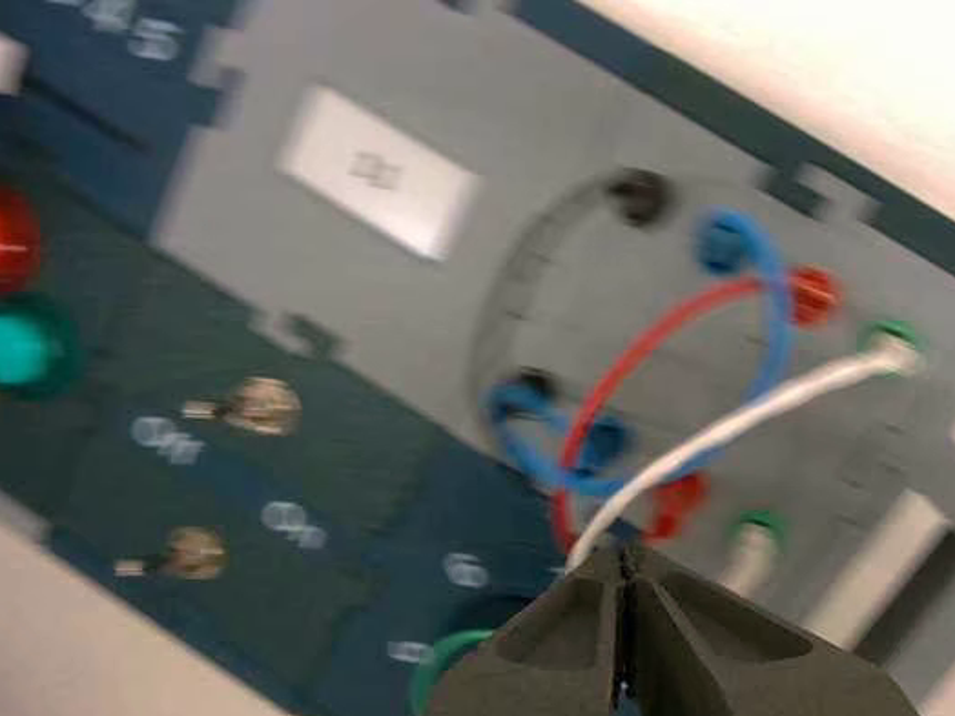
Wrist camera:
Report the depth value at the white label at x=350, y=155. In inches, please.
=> 7.7 in.
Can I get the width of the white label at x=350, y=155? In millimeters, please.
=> 24 mm.
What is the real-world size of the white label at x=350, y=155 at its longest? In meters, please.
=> 0.051 m.
